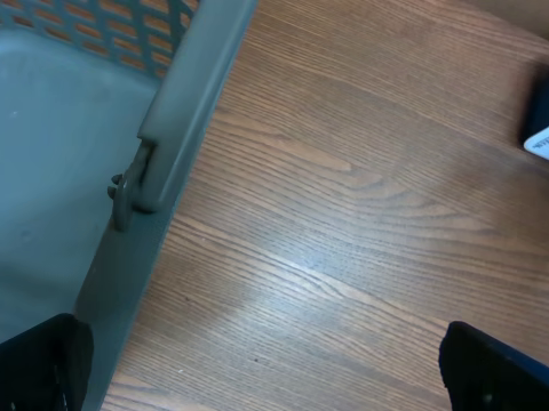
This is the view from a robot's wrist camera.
Is the spot at (281, 235) nearer the camera than the spot at (8, 360) is? No.
The spot at (160, 330) is how far from the camera? Use centimetres. Spell it out. Thirty-six centimetres.
Give the depth of the spot at (206, 346) relative to the camera. Use centimetres. Spell it out. Thirty-six centimetres.
Find the depth of the spot at (295, 235). Use centimetres. Spell it out. Thirty-nine centimetres.
